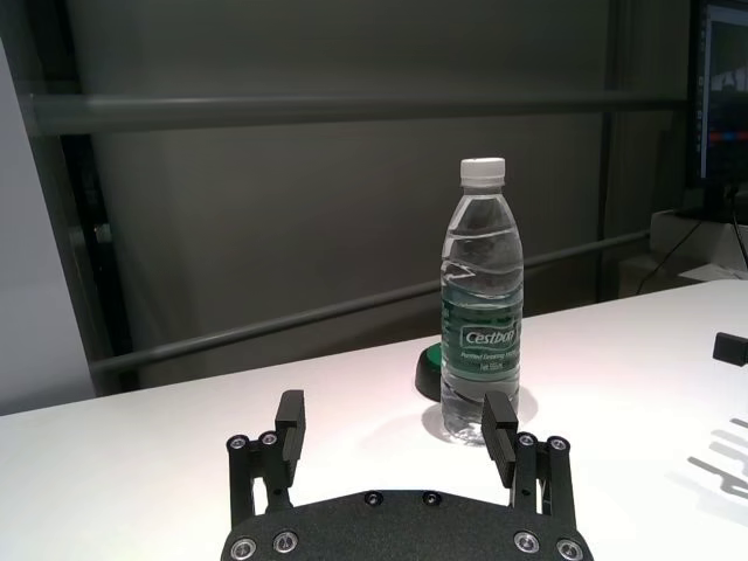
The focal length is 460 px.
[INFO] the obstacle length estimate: 227 mm.
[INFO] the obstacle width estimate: 61 mm.
